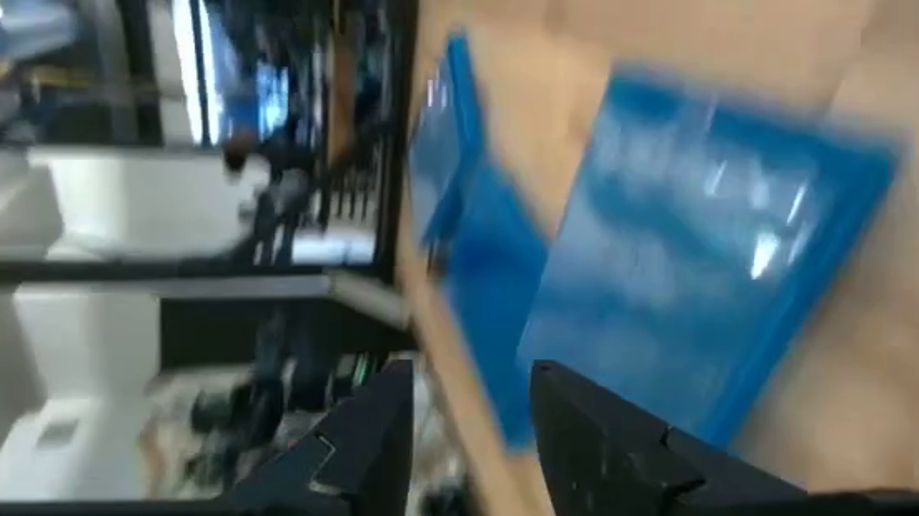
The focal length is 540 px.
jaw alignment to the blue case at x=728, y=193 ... 4 inches to the right, then 1 inch up
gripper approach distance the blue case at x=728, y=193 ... 4 inches
